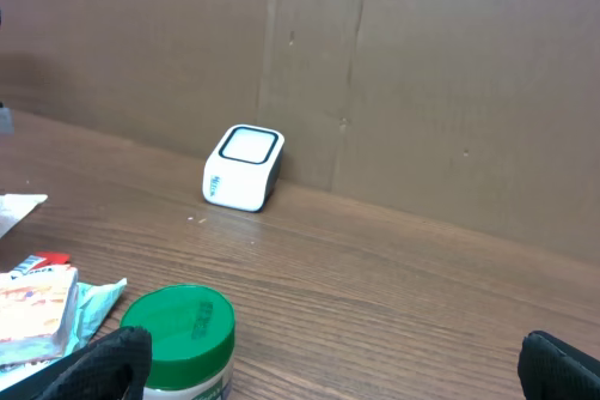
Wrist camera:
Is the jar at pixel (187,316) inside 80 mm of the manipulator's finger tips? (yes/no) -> No.
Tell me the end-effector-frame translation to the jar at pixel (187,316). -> Left by 92 mm, down by 89 mm and forward by 115 mm.
